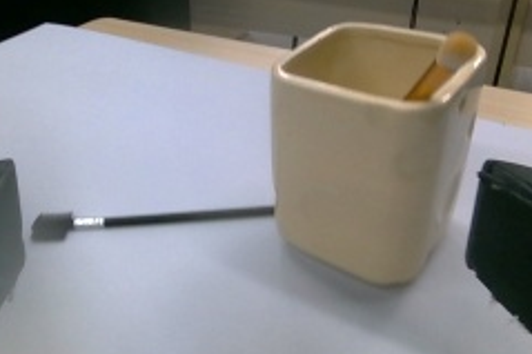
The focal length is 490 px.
> Would swinging the camera left bring the cup closer to the middle of the image?
no
> Turning the image 90 degrees counterclockwise, in which half would the cup land, top or bottom?
top
